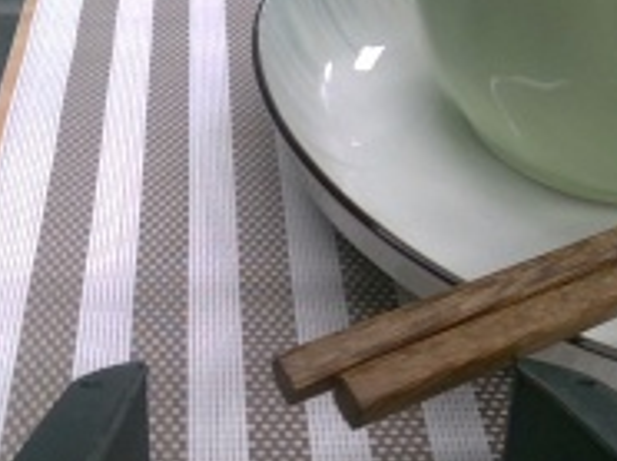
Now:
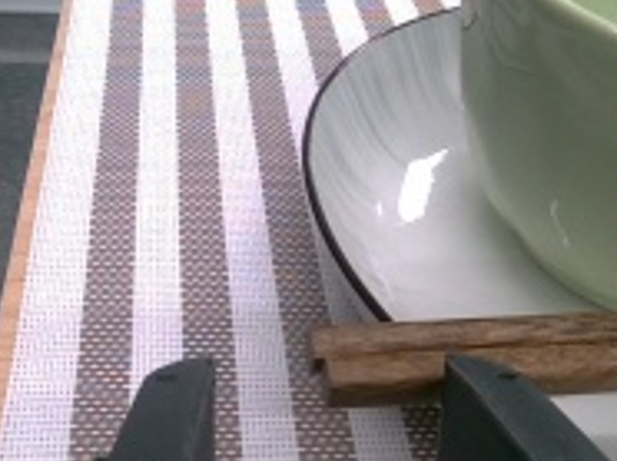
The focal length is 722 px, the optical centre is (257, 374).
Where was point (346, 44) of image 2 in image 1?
out of view
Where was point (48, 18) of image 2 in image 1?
out of view
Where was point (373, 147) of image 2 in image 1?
[333, 39]
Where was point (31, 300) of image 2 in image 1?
[1, 175]
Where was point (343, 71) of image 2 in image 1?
out of view
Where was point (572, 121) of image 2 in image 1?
out of view
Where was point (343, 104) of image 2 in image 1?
out of view
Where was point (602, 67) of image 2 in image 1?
out of view
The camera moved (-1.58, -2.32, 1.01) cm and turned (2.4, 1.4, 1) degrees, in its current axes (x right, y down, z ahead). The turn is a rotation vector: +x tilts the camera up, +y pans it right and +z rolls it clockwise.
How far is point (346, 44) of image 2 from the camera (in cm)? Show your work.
Match in image 1: out of view, so can't triangulate
Estimated depth ≈ 25.1 cm
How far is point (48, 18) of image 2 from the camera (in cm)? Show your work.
Match in image 1: out of view, so can't triangulate
Estimated depth ≈ 154.1 cm
